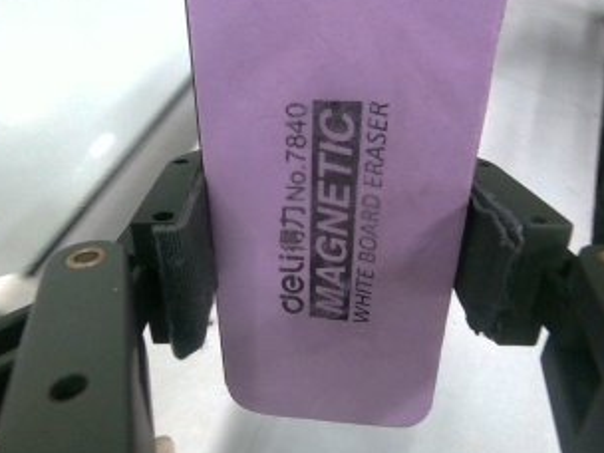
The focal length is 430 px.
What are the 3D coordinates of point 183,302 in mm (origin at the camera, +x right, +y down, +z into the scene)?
(-22, 14, 79)

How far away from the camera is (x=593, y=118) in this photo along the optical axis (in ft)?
0.81

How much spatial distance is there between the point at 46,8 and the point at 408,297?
0.857ft

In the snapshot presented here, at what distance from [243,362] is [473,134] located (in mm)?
73

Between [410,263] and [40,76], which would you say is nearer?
[410,263]

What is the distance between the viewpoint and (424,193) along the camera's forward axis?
0.287 feet

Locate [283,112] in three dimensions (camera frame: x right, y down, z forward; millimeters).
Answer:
(-4, -22, 84)

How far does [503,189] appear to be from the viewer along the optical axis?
89 mm

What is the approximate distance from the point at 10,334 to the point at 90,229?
0.11 metres

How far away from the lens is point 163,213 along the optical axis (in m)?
0.08

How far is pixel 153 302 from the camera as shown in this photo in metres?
0.08

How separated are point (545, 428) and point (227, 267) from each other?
0.14 meters

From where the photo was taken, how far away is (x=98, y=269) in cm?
7.2

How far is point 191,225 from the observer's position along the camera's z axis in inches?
3.18

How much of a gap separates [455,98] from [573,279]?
0.124 feet

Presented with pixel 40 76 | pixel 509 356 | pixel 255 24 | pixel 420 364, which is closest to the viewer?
pixel 255 24

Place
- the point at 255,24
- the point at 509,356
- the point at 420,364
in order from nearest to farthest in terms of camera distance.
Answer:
the point at 255,24 < the point at 420,364 < the point at 509,356

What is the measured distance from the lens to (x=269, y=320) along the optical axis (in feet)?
0.33

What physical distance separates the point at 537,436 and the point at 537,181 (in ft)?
0.40

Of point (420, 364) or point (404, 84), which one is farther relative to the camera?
point (420, 364)

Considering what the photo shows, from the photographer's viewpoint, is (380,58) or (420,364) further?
(420,364)

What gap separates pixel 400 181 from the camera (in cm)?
8.7

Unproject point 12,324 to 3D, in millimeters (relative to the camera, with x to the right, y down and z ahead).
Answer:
(-50, 17, 73)
